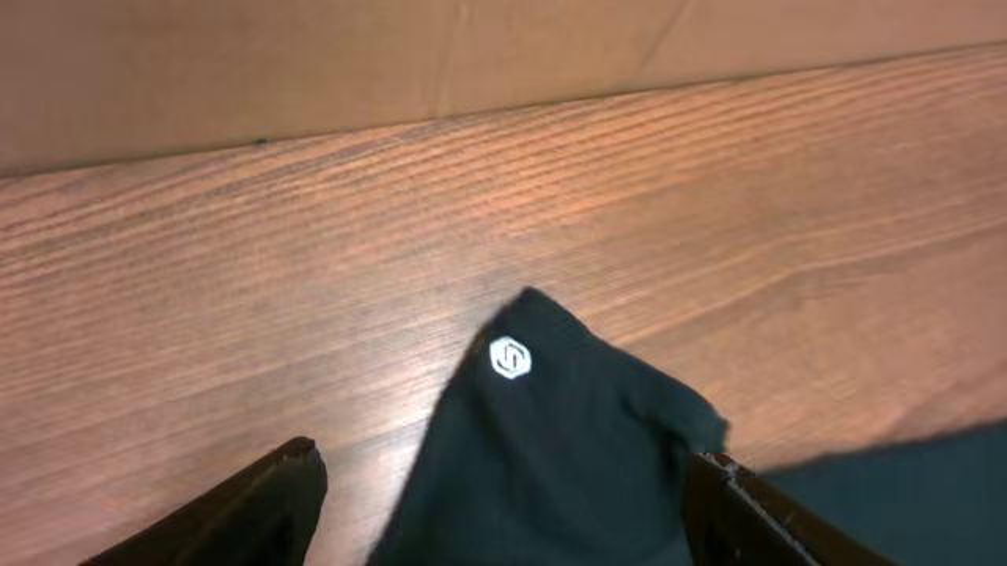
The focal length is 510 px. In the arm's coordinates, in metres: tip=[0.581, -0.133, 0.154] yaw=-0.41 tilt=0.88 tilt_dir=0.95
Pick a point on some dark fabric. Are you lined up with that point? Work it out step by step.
Dark fabric: at (543, 486)
Going straight down, the gripper lands at: (417, 484)
Offset right in the image ≈ 0.060 m
Offset up in the image ≈ 0.000 m
Image right, in the arm's axes = (cos(yaw), sin(yaw)) = (cos(-0.41), sin(-0.41)) = (0.917, -0.399)
Image up, in the arm's axes = (-sin(yaw), cos(yaw)) = (0.399, 0.917)
Move = offset right × image right + offset up × image up = 0.060 × (0.917, -0.399) + 0.000 × (0.399, 0.917) = (0.055, -0.024) m
Goal = tip + move = (0.581, -0.133) + (0.055, -0.024) = (0.636, -0.157) m
Length of the move = √(0.055² + (-0.024)²) = 0.060 m
Lined up (within 0.02 m)? 0.060 ≥ 0.02, so no
